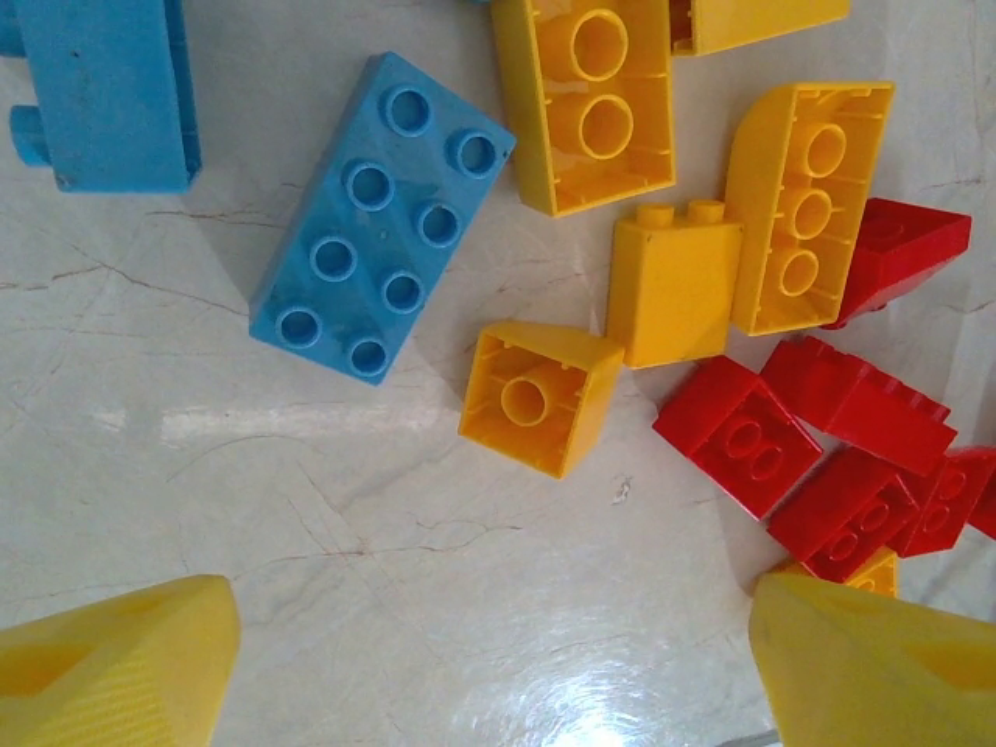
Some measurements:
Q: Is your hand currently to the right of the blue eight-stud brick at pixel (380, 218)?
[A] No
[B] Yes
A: [B] Yes
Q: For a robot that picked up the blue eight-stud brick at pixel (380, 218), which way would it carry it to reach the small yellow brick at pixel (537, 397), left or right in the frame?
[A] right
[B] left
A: [A] right
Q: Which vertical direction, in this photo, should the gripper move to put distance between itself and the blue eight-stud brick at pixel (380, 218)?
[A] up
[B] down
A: [B] down
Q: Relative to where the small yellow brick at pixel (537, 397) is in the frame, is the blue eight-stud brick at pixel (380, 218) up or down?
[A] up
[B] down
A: [A] up
